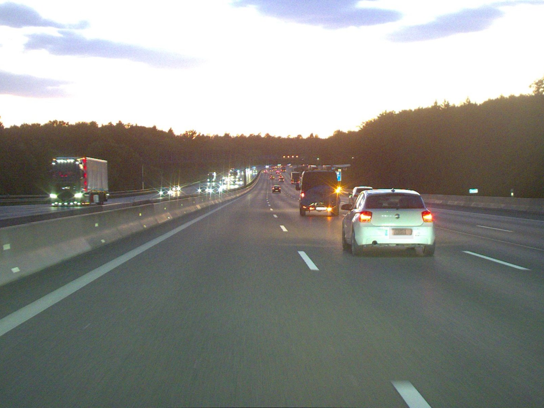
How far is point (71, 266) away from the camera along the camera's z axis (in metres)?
20.8

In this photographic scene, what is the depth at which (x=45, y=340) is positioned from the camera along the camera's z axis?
11273mm

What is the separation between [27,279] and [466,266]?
27.8 feet

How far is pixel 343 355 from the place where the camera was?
34.1 feet

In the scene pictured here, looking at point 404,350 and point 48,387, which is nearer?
point 48,387

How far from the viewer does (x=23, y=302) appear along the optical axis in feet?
48.3

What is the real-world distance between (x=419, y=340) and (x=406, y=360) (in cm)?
138

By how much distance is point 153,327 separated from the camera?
40.4ft

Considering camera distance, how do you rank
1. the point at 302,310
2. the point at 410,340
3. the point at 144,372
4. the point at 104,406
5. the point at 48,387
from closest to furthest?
the point at 104,406 < the point at 48,387 < the point at 144,372 < the point at 410,340 < the point at 302,310

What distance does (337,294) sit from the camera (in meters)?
16.2

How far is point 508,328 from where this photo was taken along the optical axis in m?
12.5

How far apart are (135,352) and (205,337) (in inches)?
49.8

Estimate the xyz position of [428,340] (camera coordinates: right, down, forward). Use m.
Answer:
(1.54, 1.34, 11.47)

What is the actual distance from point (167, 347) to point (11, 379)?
2.12 metres

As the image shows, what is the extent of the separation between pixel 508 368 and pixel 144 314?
5.17 m

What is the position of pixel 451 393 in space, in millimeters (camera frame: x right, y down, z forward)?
(1308, 1373, 8507)

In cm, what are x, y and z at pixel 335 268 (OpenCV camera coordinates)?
(116, 116, 2118)

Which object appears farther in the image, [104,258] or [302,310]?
[104,258]

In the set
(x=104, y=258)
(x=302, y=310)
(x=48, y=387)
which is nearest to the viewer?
(x=48, y=387)

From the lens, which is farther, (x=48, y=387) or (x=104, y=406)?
(x=48, y=387)

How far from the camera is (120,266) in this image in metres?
21.1

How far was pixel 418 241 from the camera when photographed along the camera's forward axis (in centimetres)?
2310

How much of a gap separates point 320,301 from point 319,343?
4.07m
